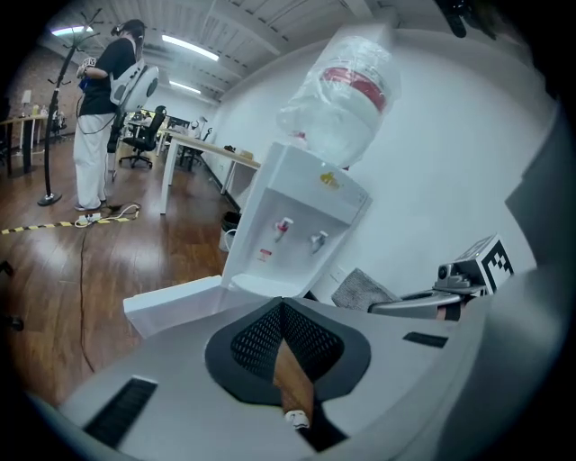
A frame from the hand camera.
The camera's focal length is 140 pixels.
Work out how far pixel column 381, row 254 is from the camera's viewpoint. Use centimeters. Depth: 71.5 cm.
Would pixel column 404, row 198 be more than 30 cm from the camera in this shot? yes
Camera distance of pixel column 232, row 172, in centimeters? It's about 212.3 cm away.
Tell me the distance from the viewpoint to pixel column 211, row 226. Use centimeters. I'd estimate 133.3 cm.
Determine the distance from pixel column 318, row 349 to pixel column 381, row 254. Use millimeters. Best guess: 858 mm.
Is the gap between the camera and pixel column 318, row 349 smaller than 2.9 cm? no
